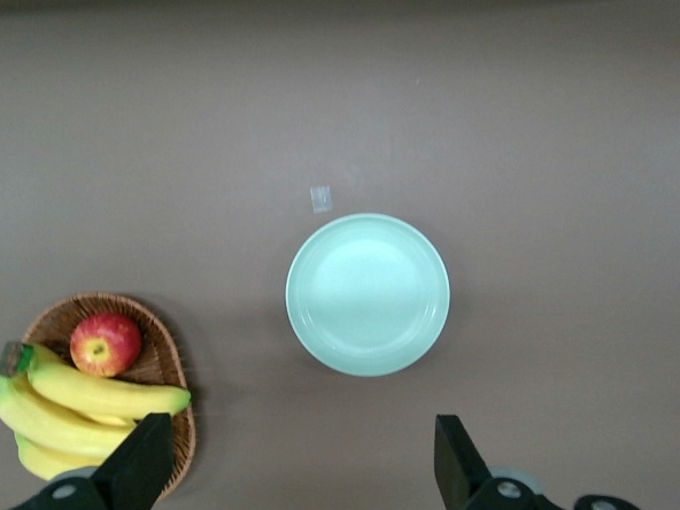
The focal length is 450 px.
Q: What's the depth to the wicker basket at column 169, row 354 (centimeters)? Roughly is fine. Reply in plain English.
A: Roughly 54 cm.
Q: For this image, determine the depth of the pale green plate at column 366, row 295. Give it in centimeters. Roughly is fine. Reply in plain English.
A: The pale green plate at column 366, row 295 sits about 55 cm away.
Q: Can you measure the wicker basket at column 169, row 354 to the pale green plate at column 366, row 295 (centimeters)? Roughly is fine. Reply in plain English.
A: Straight line: 25 cm.
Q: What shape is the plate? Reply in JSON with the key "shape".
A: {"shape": "round"}
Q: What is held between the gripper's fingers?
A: Nothing
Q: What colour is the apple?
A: Red with some yellow
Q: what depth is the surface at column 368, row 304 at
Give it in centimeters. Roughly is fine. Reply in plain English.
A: 56 cm.
